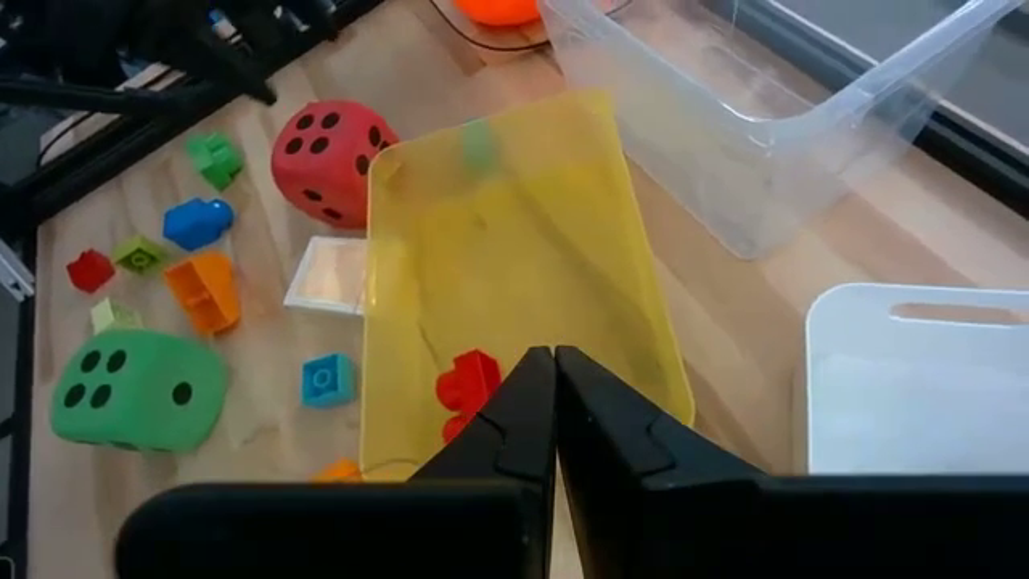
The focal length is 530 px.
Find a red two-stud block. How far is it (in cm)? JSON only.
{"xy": [90, 271], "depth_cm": 54.2}
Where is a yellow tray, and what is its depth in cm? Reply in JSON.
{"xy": [512, 266], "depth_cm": 41.3}
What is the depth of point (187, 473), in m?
0.411
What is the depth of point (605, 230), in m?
0.403
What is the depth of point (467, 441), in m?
0.067
